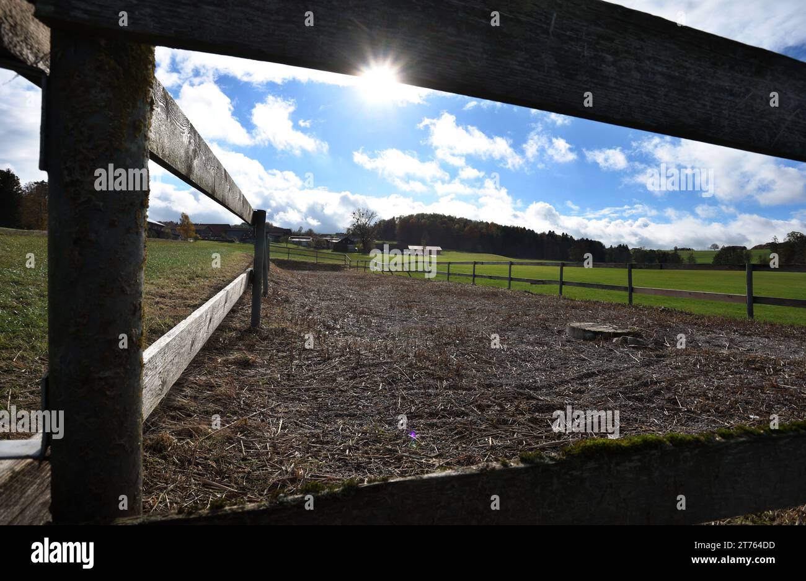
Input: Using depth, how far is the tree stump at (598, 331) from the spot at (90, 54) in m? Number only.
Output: 3.71
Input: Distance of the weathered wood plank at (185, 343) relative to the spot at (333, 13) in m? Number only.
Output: 2.02
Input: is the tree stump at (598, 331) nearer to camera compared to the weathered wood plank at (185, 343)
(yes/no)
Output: No.
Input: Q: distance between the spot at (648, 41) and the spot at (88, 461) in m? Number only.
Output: 3.52
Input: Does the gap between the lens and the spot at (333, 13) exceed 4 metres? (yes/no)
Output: No.
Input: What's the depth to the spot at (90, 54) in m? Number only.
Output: 2.40
